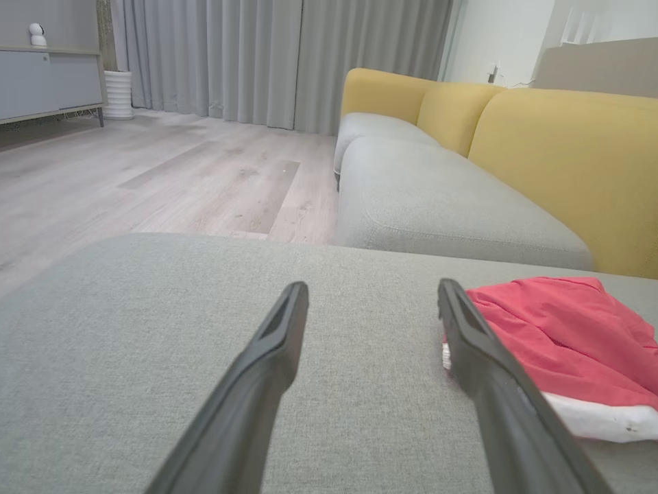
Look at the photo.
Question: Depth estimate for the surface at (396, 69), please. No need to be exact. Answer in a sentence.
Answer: The estimated depth of the surface at (396, 69) from the camera is 348 centimetres.

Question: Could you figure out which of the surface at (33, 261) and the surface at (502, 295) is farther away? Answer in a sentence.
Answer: Between the surface at (502, 295) and the surface at (33, 261), the one that lies farther from the camera is the surface at (33, 261).

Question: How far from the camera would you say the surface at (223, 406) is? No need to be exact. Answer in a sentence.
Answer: The camera is separated from the surface at (223, 406) by 6 centimetres.

